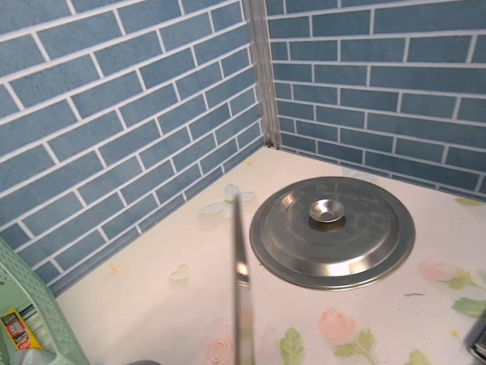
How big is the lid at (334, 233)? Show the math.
Actual span ≈ 25.5 cm
Edges: (250, 233), (414, 233)
Apparent span = 414 − 250 = 164 px
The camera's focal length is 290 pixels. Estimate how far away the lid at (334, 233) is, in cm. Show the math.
Distance = focal length × actual span / apparent span = 290 × 25.5 / 164 = 45.1 cm
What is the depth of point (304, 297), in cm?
39.3
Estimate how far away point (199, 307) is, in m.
0.416
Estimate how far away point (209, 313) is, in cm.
40.4
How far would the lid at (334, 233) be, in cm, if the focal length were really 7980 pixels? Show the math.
Distance = focal length × actual span / apparent span = 7980 × 25.5 / 164 = 1240.8 cm
